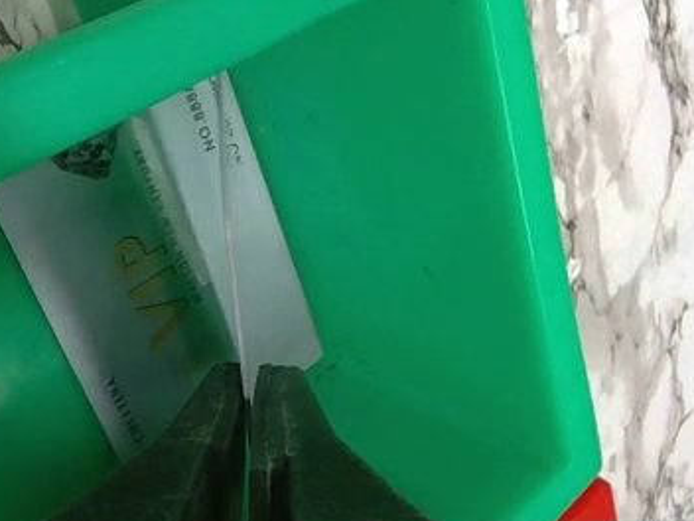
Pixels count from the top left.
Input: Could you tell me how far apart pixel (401, 427) and pixel (464, 448) really are in mm? Reply in plain English.
Output: In the real scene, pixel (401, 427) and pixel (464, 448) are separated by 17 mm, point to point.
Input: Tell me how far into the scene pixel (211, 6) sits, measured from the camera. Measure in mm. Reply in plain English.
Output: The range from the camera to pixel (211, 6) is 100 mm.
Input: How much is the distance from pixel (142, 381) to pixel (385, 261) in mm? Reply in plain English.
Output: A string stretched from pixel (142, 381) to pixel (385, 261) would measure 61 mm.
Input: Pixel (448, 129) vs pixel (401, 427), which is nearer the lens? Reply in plain English.
Output: Between pixel (401, 427) and pixel (448, 129), the nearer to the camera turns out to be pixel (448, 129).
Input: Please determine how far apart pixel (476, 441) and pixel (211, 6) are. Measure in mm. Reply in plain English.
Output: The distance from pixel (476, 441) to pixel (211, 6) is 114 mm.
Input: From where this photo was taken, how far away is pixel (464, 448) in mm? Reply in plain English.
Output: The range from the camera to pixel (464, 448) is 180 mm.
Input: Find the depth of pixel (142, 381). Measure in mm. Reply in plain English.
Output: The estimated depth of pixel (142, 381) from the camera is 189 mm.
Input: Find the distance between pixel (476, 441) and the camera. Measure in mm. Reply in plain English.
Output: The distance from the camera to pixel (476, 441) comes out to 181 mm.
